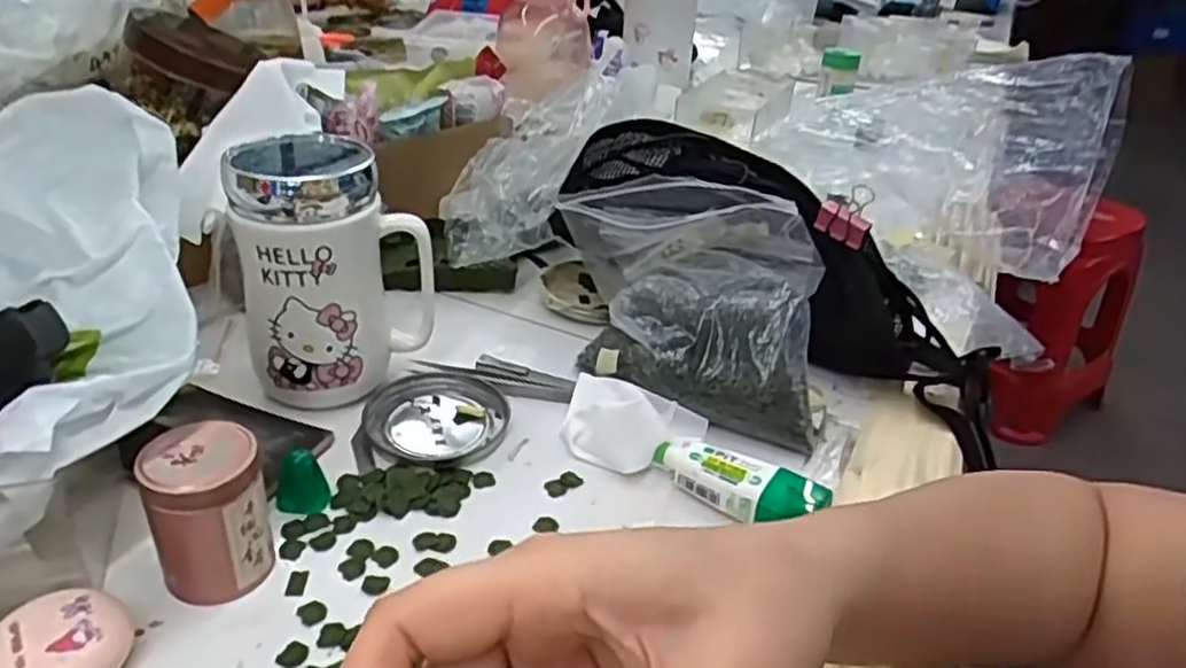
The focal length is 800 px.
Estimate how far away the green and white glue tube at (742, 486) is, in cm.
40.5
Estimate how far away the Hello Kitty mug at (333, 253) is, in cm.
44.7
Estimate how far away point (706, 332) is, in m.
0.434
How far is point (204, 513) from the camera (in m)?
0.317
